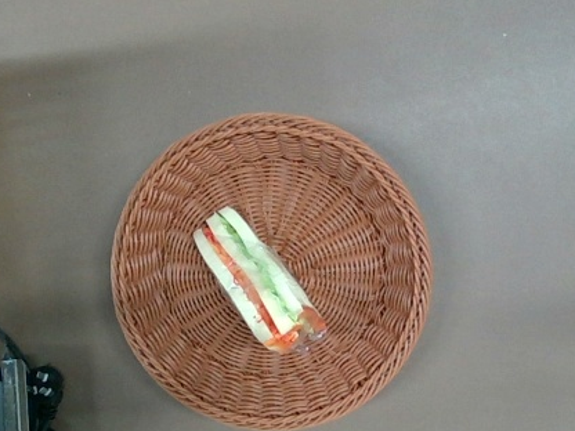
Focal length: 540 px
0.04 meters wide hole, the sandwich pass or not
a) Yes
b) No
=> b)
Please tell me the depth of the sandwich as seen from the camera.
a) 0.449 meters
b) 0.123 meters
c) 0.189 meters
d) 0.292 meters
=> a)
